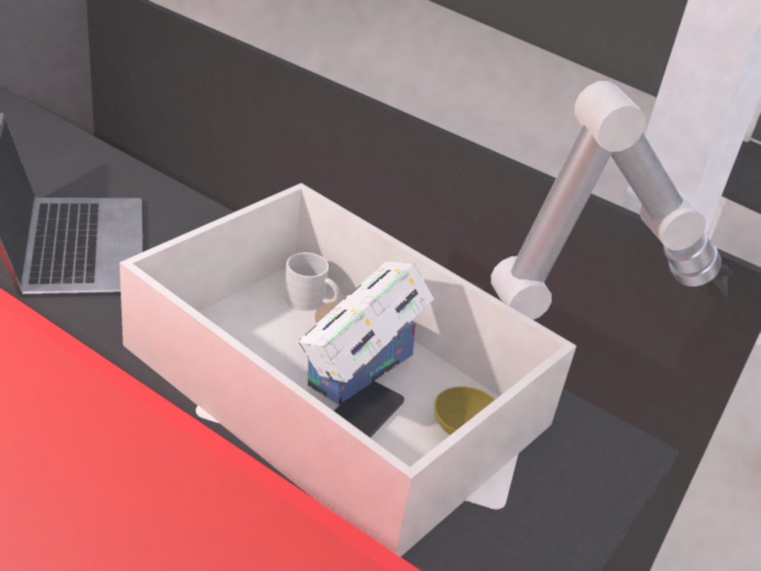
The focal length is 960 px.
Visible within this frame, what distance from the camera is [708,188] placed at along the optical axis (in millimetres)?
2469

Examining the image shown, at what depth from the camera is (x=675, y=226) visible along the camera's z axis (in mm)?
1516

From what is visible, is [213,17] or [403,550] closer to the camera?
[403,550]

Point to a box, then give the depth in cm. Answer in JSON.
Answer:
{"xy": [366, 320], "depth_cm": 147.5}

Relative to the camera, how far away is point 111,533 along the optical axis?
1.224 m

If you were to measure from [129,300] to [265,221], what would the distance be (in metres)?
0.302

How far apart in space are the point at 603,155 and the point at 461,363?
0.439 metres

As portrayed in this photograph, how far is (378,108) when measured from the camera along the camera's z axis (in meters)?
2.020

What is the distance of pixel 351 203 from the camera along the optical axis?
7.169 feet

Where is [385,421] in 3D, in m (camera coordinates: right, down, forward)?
(0.008, 0.217, 1.530)

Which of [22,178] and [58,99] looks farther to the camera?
[58,99]

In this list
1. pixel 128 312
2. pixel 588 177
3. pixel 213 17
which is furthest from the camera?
pixel 213 17

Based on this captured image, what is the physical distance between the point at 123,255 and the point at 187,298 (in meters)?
0.212

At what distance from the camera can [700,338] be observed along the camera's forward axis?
180.1 cm

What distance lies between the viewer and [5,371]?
3.948ft

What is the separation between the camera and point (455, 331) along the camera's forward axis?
5.342 ft

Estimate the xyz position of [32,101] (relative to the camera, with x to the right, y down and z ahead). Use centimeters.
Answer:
(-87.7, -46.3, 242.6)

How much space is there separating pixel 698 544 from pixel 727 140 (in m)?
1.019
